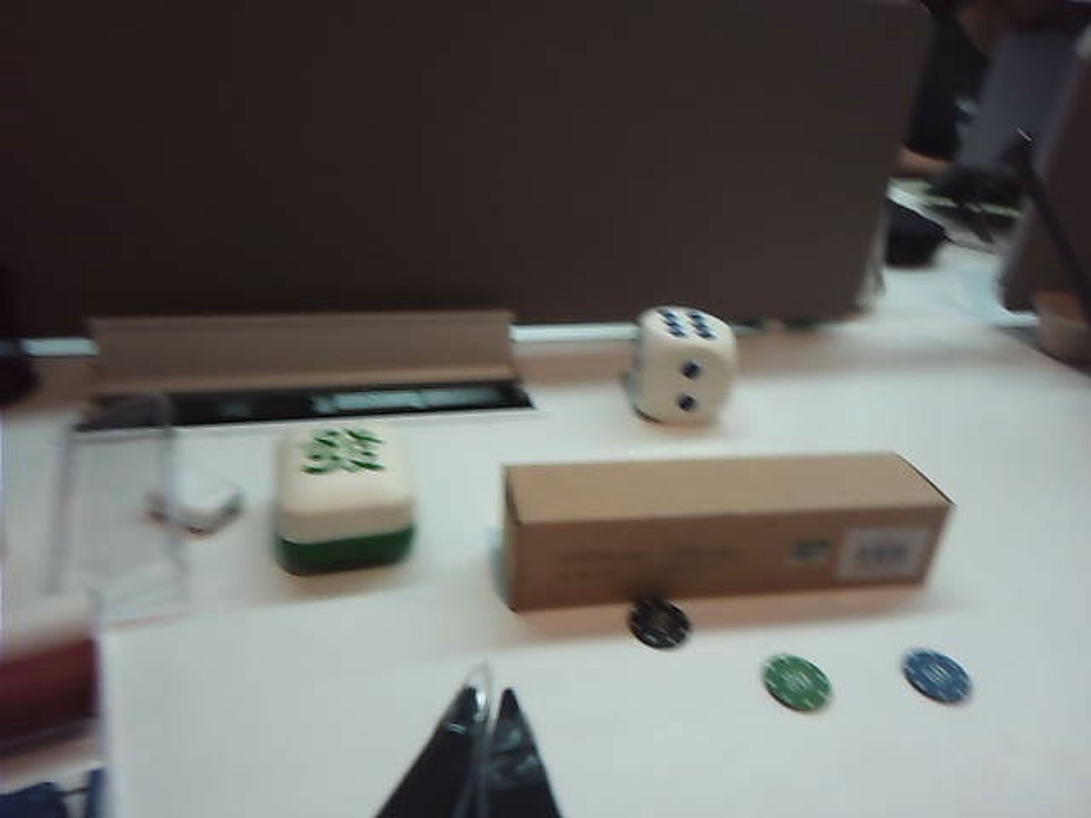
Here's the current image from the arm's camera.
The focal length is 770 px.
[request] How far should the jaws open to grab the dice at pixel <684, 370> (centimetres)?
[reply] Just about 8.8 centimetres.
